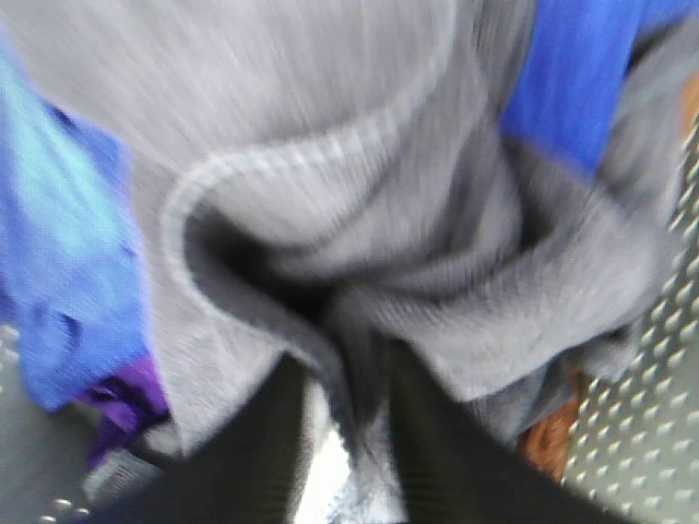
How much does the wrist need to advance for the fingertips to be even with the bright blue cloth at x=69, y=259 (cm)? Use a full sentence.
Depth-wise, along the approach, the bright blue cloth at x=69, y=259 lies in front of the fingers by 10.3 cm.

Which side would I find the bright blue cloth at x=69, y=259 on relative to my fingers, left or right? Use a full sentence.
For alignment with the bright blue cloth at x=69, y=259, the direction of travel is left.

